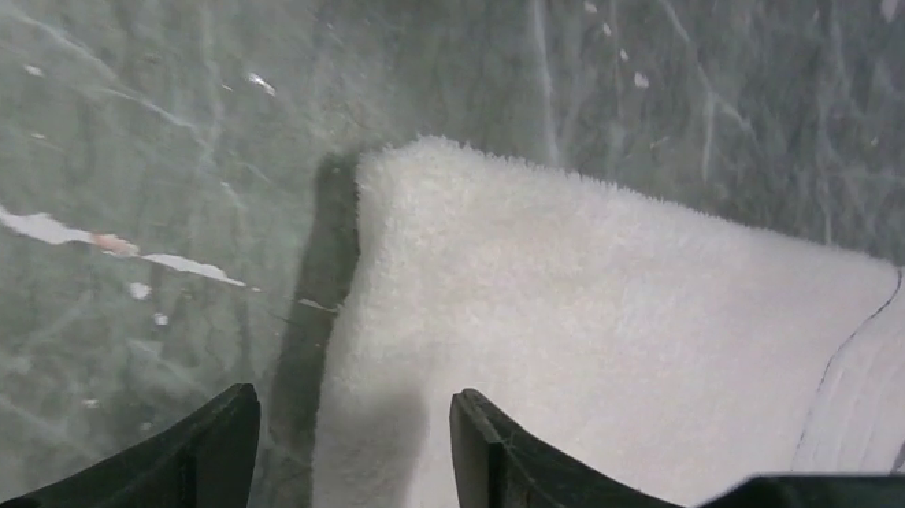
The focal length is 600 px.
- the towel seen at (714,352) lateral side vs the fingertips: Right.
- remaining stroke from the jaw tips to the towel: 4.7 cm.
